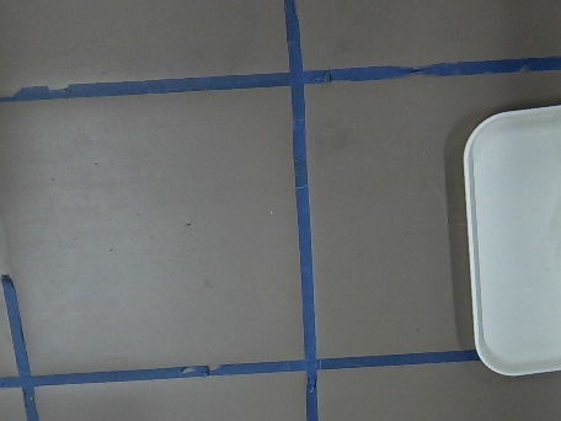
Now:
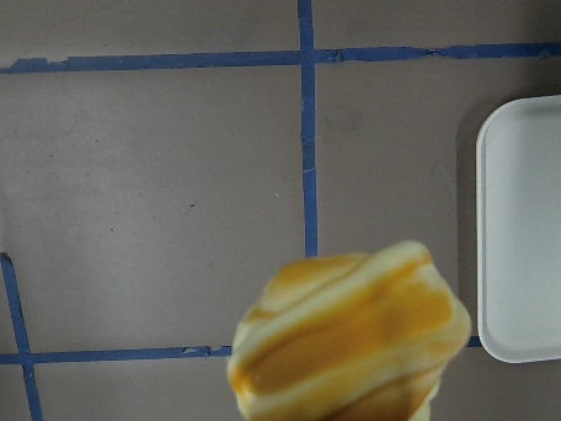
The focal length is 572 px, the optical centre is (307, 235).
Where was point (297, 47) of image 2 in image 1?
[286, 69]
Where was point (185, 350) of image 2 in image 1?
[184, 369]
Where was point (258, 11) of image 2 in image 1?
[249, 36]
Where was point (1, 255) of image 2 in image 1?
[3, 277]
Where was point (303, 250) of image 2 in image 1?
[297, 266]
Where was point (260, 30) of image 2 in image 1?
[251, 54]
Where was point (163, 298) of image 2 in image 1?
[161, 317]
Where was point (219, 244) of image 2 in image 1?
[216, 262]
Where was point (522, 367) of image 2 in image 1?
[522, 381]
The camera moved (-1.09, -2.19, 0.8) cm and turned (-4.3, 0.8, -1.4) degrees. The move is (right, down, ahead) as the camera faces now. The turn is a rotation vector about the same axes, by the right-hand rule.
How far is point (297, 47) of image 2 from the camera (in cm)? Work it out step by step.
Same point in image 1: (286, 69)
Lens distortion: small
With the camera's turn undone = (286, 69) rotated by (4.3, -0.8, 1.4) degrees = (282, 21)
Disparity in y = 21 - 47 = -26 px
Pixels from centre = 21 - 235 = -214 px
Depth = (focal length * move down - pixels from centre * move ahead) / disparity = (572 * (-2.19) - (-214) * 0.8) / (-26) = (-1252.68 - (-171.2)) / (-26) = -1081.48 / (-26) = 41.6 cm
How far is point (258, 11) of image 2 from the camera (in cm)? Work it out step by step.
Same point in image 1: (249, 36)
Lens distortion: small
With the camera's turn undone = (249, 36) rotated by (4.3, -0.8, 1.4) degrees = (245, -15)
Disparity in y = -15 - 11 = -26 px
Pixels from centre = -15 - 235 = -250 px
Depth = (focal length * move down - pixels from centre * move ahead) / disparity = (572 * (-2.19) - (-250) * 0.8) / (-26) = (-1252.68 - (-200)) / (-26) = -1052.68 / (-26) = 40.5 cm
